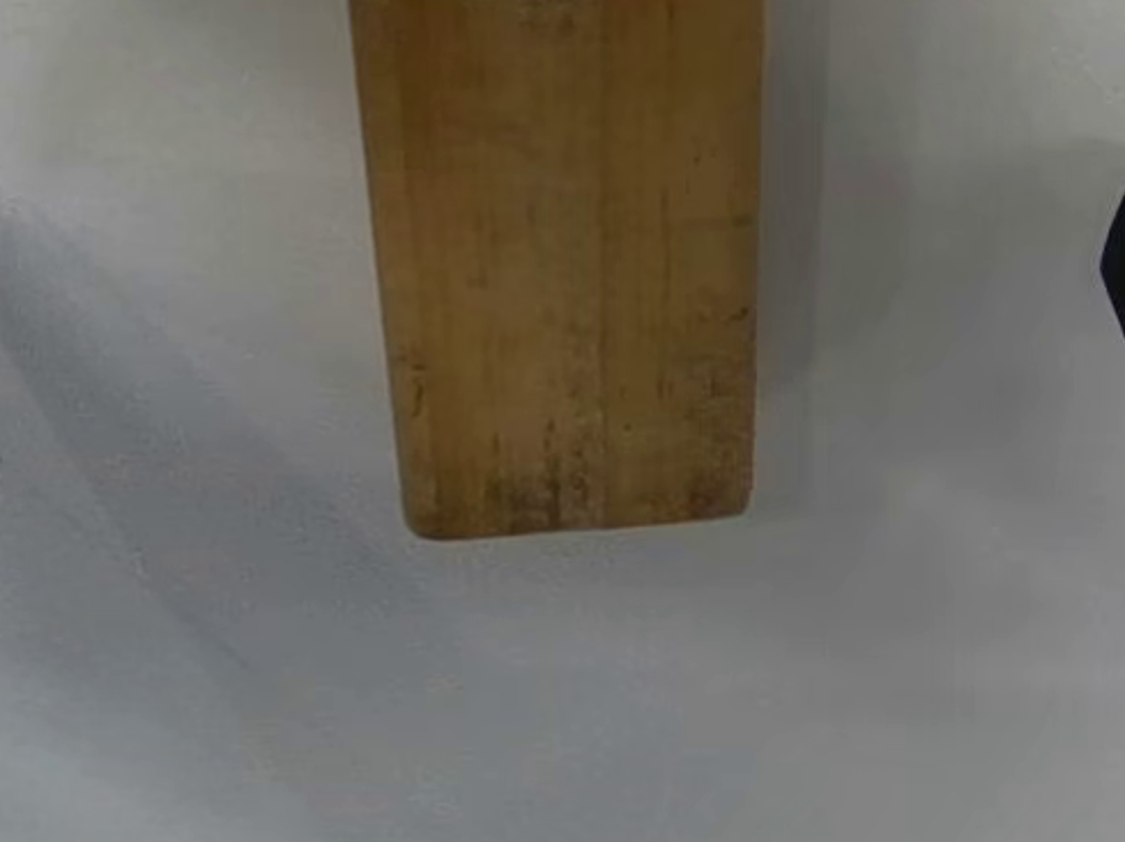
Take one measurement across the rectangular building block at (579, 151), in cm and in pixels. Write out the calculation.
Real size ≈ 3.1 cm
Opposite edges: (366, 170), (760, 135)
Size in the image = √((760 − 366)² + (170 − 135)²) = 396 px
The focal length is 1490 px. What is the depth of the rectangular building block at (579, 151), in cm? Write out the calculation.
Depth = focal length × real size / size in the image = 1490 × 3.1 / 396 = 11.7 cm
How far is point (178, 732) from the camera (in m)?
0.174
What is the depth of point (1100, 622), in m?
0.171
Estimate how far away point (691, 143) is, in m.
0.118
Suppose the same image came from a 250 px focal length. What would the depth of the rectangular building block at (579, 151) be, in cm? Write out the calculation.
Depth = focal length × real size / size in the image = 250 × 3.1 / 396 = 2.0 cm
